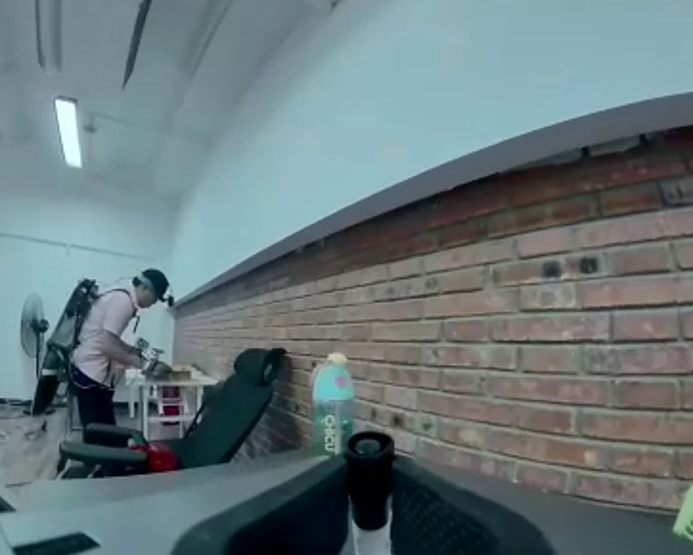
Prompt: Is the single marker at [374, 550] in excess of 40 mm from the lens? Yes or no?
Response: yes

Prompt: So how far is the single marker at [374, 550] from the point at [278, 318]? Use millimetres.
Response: distance from the single marker at [374, 550] to the point at [278, 318] is roughly 1281 mm

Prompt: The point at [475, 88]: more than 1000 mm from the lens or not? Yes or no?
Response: no

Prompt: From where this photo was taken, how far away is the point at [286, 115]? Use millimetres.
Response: The estimated depth of the point at [286, 115] from the camera is 1392 mm.

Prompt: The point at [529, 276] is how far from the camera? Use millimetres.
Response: The distance between the lens and the point at [529, 276] is 530 mm.

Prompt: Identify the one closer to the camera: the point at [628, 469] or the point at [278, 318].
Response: Measured from the camera, the closer of the point at [628, 469] and the point at [278, 318] is the point at [628, 469].

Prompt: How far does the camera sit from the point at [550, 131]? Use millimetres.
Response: Looking through the camera, the point at [550, 131] is about 434 mm away.

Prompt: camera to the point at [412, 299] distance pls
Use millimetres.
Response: Measured from the camera, the point at [412, 299] is 754 mm away.

